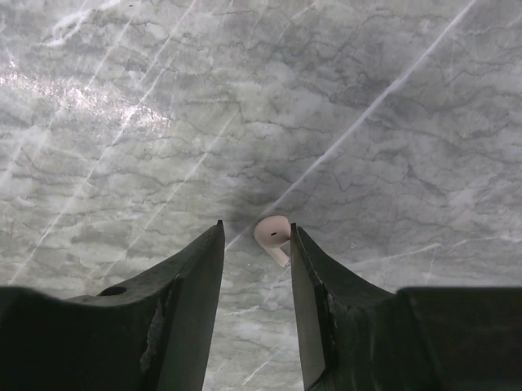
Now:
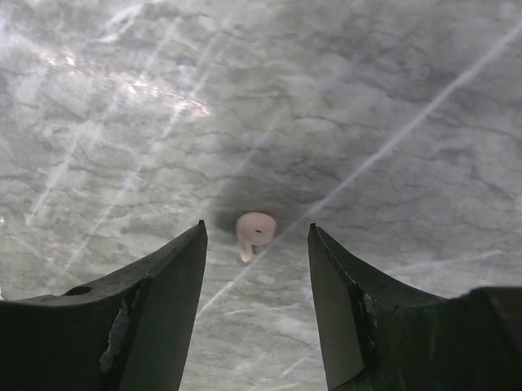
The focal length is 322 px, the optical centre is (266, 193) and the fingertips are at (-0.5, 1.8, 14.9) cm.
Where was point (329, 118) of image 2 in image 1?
[277, 122]
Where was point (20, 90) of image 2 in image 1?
out of view
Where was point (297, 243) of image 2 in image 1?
[252, 245]
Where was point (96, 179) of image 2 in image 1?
[43, 187]
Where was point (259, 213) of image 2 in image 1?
[214, 216]
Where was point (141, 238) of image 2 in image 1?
[93, 247]
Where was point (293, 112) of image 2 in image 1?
[242, 117]
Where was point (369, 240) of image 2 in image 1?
[321, 239]
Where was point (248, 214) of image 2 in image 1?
[203, 218]
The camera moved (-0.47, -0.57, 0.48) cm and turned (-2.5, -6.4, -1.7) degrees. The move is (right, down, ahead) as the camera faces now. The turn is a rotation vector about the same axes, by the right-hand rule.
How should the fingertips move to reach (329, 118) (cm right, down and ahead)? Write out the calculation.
Match in image 1: (277, 122)
Lens distortion: small
Corrected for the turn = (277, 122) rotated by (2.5, 6.4, 1.7) degrees = (316, 107)
Shift in x = 316 - 329 = -13 px
Pixels from centre = 316 - 266 = 50 px
Depth = (focal length * move right - pixels from centre * move ahead) / shift = (322 * (-0.47) - 50 * 0.48) / (-13) = (-151.34 - 24) / (-13) = -175.34 / (-13) = 13.5 cm
Right of the camera = (x - centre x) * depth / focal length = (329 - 266) * 13.5 / 322 = 2.6 cm
Down from the camera = (y - centre y) * depth / focal length = (118 - 193) * 13.5 / 322 = -3.1 cm
From the fingertips = (right, down, depth) - fingertips = (2.6, -3.1, 13.5) - (-0.5, 1.8, 14.9) = (3.1, -4.9, -1.4) cm
Between the fingers? no
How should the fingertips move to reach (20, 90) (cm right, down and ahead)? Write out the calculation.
Match in image 1: out of view, so can't triangulate
Depth by eye: about 13.4 cm
Right of the camera: about -10.4 cm
Down from the camera: about -4.3 cm
From the fingertips = (right, down, depth) - fingertips = (-10.4, -4.3, 13.4) - (-0.5, 1.8, 14.9) = (-9.9, -6.1, -1.5) cm
Between the fingers? no
